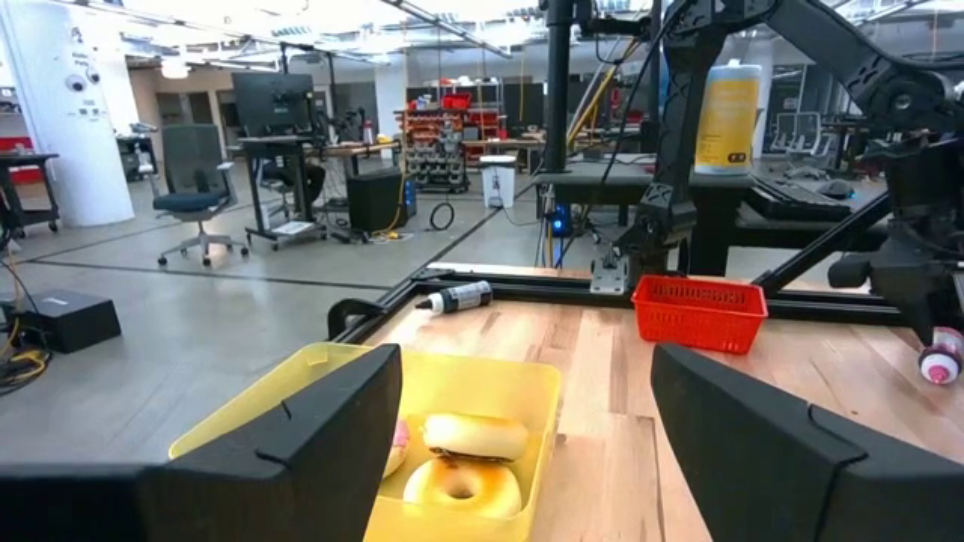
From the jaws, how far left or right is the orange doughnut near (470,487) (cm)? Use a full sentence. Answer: To be in line with the orange doughnut near (470,487), the fingertips should slide 2.2 cm left.
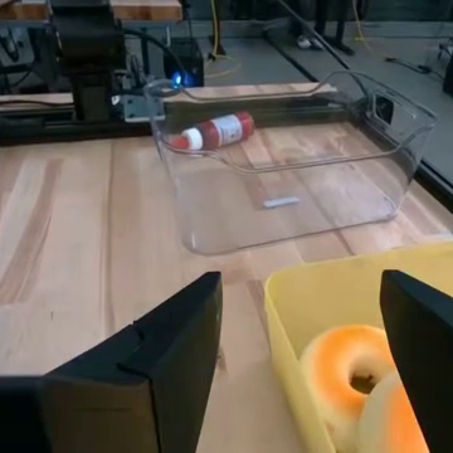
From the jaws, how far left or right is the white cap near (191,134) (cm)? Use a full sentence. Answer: To be in line with the white cap near (191,134), the fingertips should slide 11.0 cm left.
